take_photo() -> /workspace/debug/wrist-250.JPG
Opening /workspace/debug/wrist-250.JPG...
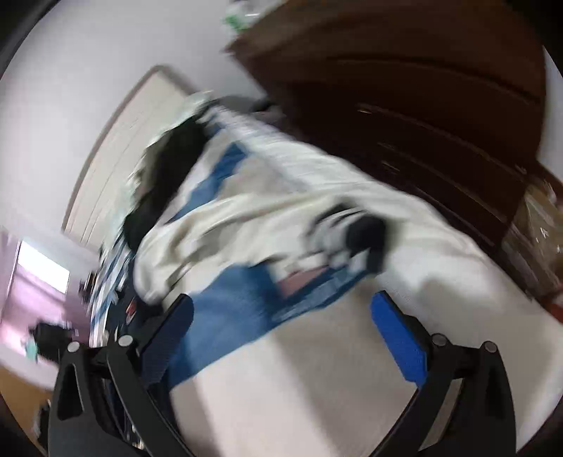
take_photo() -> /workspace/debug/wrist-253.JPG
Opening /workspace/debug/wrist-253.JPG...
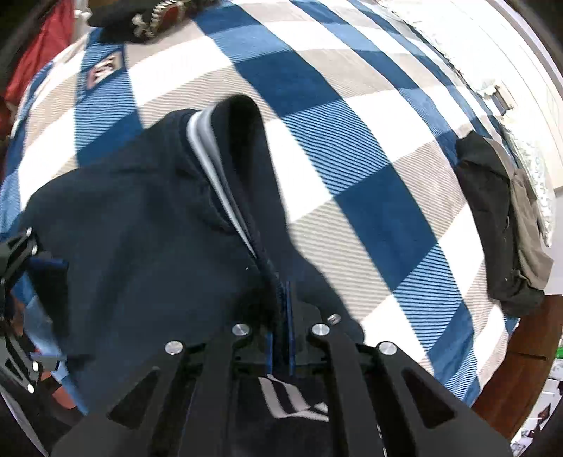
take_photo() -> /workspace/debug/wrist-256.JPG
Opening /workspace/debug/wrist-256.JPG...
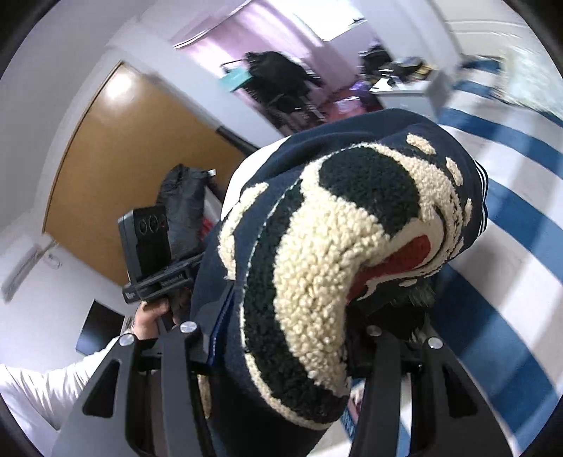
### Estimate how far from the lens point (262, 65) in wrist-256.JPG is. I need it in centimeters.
159.7 cm

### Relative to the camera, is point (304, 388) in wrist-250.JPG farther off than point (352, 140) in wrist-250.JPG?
No

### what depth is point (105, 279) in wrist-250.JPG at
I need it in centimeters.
110.2 cm

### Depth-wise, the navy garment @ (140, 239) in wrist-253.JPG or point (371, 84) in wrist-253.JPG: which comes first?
The navy garment @ (140, 239) in wrist-253.JPG

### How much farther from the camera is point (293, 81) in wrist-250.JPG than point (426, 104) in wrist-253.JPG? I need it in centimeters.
31.7 cm

